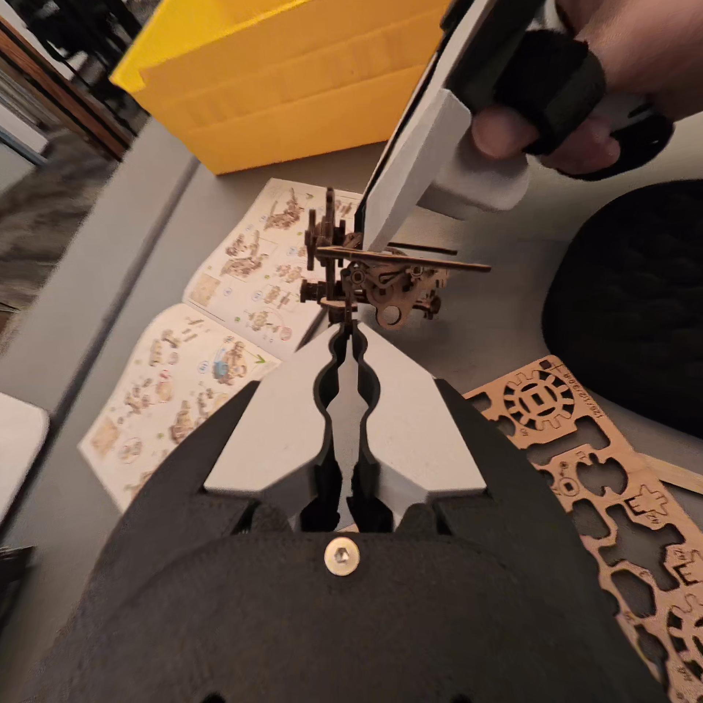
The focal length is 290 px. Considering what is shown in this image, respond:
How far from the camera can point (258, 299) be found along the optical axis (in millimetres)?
237

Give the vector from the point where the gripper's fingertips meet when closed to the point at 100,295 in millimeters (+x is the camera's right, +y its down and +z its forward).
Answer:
(-277, -48, 174)

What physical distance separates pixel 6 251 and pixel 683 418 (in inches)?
147.20

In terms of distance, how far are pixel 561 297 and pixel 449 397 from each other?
11.3cm

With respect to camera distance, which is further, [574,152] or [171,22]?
[171,22]

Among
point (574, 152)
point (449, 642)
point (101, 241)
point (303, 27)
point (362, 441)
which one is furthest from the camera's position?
point (101, 241)

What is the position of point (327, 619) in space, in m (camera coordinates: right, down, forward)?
(-0.003, 0.039, 0.043)

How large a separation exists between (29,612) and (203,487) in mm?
289

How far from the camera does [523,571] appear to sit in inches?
2.02

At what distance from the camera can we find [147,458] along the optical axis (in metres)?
0.221

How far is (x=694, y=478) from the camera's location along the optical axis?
12.1cm

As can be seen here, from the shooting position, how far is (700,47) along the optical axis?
3.76 inches

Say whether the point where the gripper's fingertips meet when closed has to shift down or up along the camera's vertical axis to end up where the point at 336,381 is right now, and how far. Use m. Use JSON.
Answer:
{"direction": "down", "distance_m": 0.025}

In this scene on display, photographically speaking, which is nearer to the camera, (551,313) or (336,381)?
(336,381)

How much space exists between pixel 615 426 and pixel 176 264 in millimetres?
364

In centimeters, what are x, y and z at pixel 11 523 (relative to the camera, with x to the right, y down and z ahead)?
(-28.5, 14.4, 24.8)

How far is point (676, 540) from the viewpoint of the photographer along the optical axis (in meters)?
0.118

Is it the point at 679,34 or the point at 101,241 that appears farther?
the point at 101,241

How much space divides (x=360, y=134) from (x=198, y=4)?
0.805 ft

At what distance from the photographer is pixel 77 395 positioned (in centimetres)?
27.9

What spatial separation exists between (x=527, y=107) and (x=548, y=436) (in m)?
0.135

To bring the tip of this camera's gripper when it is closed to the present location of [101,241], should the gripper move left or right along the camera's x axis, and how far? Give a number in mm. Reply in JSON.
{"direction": "left", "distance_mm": 313}

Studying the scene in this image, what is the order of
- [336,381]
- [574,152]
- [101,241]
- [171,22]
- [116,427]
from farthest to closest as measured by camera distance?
1. [101,241]
2. [171,22]
3. [116,427]
4. [574,152]
5. [336,381]

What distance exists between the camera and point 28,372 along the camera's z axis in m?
0.320

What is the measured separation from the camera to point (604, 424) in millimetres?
135

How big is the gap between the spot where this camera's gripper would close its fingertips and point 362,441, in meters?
0.085

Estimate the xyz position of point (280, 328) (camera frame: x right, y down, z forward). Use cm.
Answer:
(-5.3, -1.7, 21.9)
